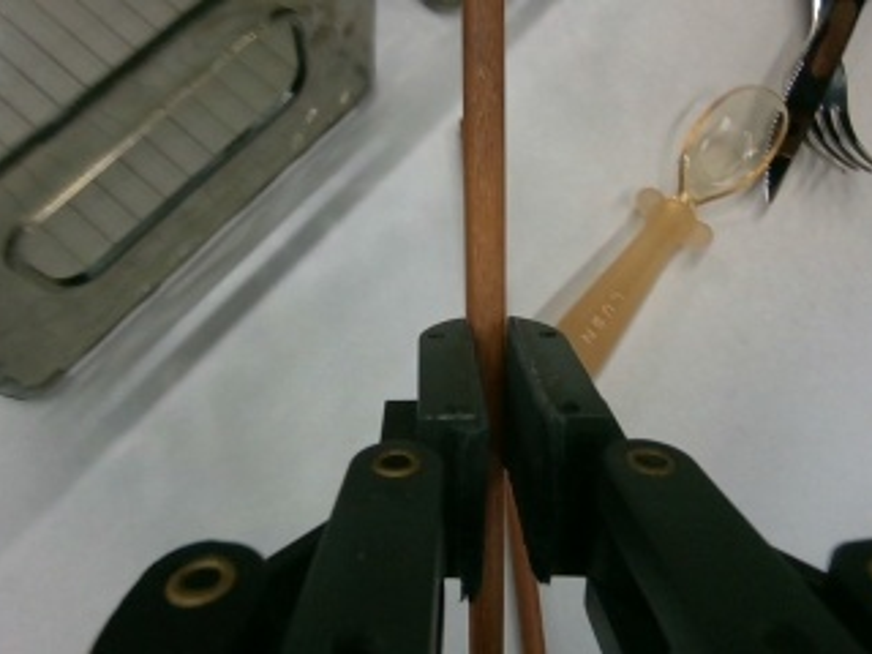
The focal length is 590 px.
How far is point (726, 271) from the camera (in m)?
0.197
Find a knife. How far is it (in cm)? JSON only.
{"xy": [813, 69], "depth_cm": 21.0}
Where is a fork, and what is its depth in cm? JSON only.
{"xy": [835, 140], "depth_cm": 21.1}
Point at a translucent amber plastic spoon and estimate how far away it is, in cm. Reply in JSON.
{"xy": [734, 140], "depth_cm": 21.1}
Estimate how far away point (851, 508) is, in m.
0.179
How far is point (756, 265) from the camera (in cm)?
19.8
